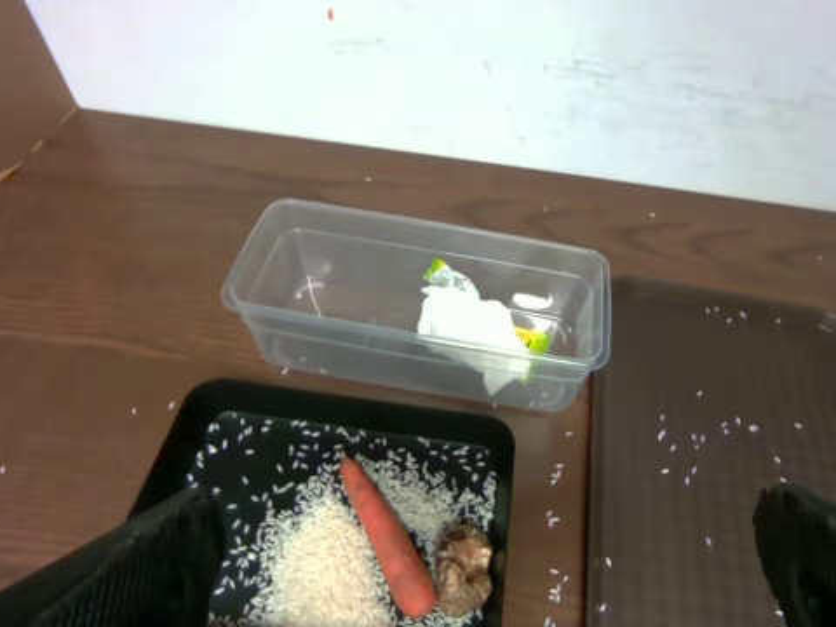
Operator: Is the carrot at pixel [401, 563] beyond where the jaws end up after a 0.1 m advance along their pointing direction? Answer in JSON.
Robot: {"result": true}
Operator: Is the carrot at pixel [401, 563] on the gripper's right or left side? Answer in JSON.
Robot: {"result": "left"}
